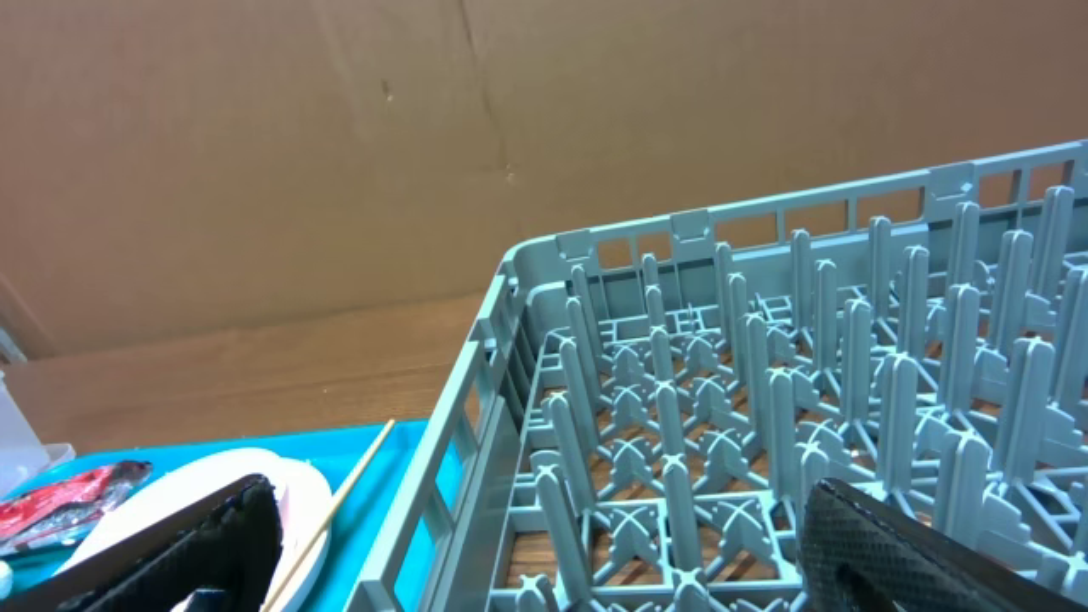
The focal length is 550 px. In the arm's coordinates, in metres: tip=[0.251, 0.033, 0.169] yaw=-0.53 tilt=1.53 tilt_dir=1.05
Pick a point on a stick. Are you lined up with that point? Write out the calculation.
Stick: at (376, 444)
Where the gripper would land if it went straight down: below the picture
Error right in the picture ≈ -0.158 m
Error up in the picture ≈ 0.233 m
Picture right, in the arm's axes = (cos(yaw), sin(yaw)) = (cos(-0.53), sin(-0.53)) = (0.863, -0.506)
Picture up, in the arm's axes = (-sin(yaw), cos(yaw)) = (0.506, 0.863)
Move = error right × picture right + error up × picture up = -0.158 × (0.863, -0.506) + 0.233 × (0.506, 0.863) = (-0.018, 0.281) m
Goal = tip + move = (0.251, 0.033) + (-0.018, 0.281) = (0.233, 0.314) m
Length of the move = √((-0.018)² + 0.281²) = 0.282 m
Lined up (within 0.02 m)? 0.282 ≥ 0.02, so no
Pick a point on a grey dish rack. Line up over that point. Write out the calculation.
Grey dish rack: at (859, 356)
Where the gripper would land if it went straight down: below the picture
Error right in the picture ≈ 0.151 m
Error up in the picture ≈ 0.189 m
Picture right, in the arm's axes = (cos(yaw), sin(yaw)) = (cos(-0.53), sin(-0.53)) = (0.863, -0.506)
Picture up, in the arm's axes = (-sin(yaw), cos(yaw)) = (0.506, 0.863)
Move = error right × picture right + error up × picture up = 0.151 × (0.863, -0.506) + 0.189 × (0.506, 0.863) = (0.226, 0.087) m
Goal = tip + move = (0.251, 0.033) + (0.226, 0.087) = (0.477, 0.120) m
Length of the move = √(0.226² + 0.087²) = 0.242 m
Lined up to begin with (within 0.02 m)? 0.242 ≥ 0.02, so no
